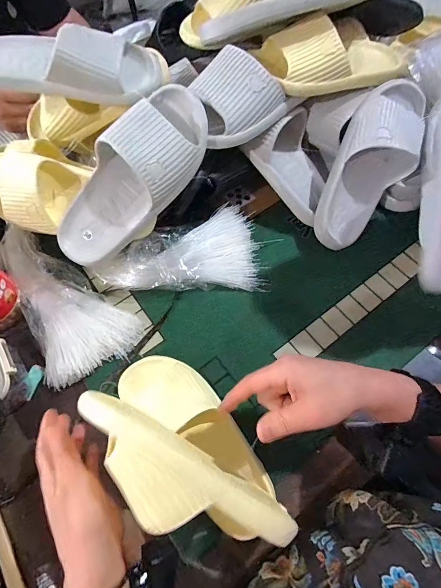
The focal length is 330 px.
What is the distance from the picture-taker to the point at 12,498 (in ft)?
1.321

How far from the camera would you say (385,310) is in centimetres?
49.5

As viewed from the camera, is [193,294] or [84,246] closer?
[84,246]

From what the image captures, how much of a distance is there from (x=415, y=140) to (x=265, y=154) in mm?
226

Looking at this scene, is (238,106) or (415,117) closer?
(238,106)

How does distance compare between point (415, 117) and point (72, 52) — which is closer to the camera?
point (72, 52)

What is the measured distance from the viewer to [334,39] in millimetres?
455

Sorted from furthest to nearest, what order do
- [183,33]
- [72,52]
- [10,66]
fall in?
[183,33] → [10,66] → [72,52]

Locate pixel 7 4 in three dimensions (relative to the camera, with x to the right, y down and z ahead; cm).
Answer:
(-43.9, -59.6, 67.5)

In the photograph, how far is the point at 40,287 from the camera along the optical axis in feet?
1.599

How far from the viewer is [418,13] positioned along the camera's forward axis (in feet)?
1.926

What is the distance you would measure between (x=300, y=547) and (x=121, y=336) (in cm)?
31.8

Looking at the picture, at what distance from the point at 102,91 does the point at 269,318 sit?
1.261 feet

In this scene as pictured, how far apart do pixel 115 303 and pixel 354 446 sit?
1.232 ft

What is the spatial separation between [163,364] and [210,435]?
0.108 metres

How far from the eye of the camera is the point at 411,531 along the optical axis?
0.232 m

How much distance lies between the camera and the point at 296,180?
54.9 cm

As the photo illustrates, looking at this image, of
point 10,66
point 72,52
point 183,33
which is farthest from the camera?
point 183,33

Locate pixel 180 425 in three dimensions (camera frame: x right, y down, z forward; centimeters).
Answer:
(-4.5, 14.7, 36.7)

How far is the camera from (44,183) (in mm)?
461

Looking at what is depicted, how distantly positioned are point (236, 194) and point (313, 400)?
41.1 cm

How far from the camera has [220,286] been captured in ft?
1.639

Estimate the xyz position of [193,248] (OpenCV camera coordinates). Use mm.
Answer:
(-41, -68, 492)
